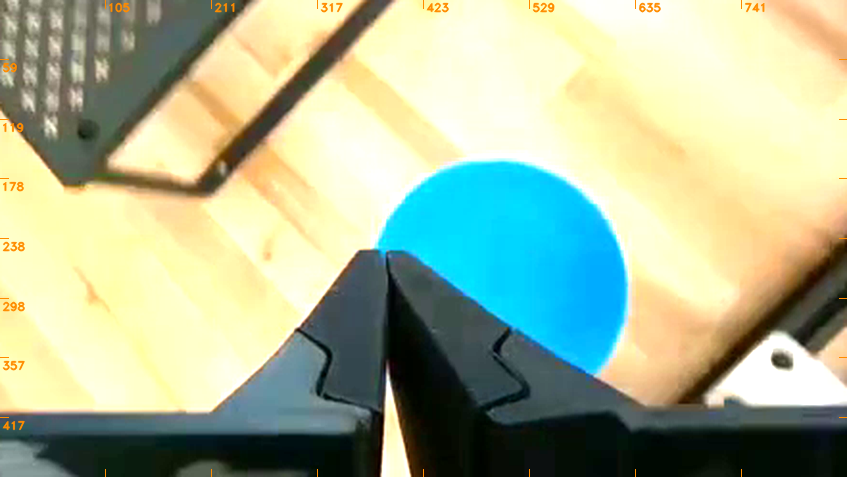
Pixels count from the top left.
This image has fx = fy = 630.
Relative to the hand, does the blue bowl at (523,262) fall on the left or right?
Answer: The blue bowl at (523,262)? right.
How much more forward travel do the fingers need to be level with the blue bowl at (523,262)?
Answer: 20.4 centimeters ahead.
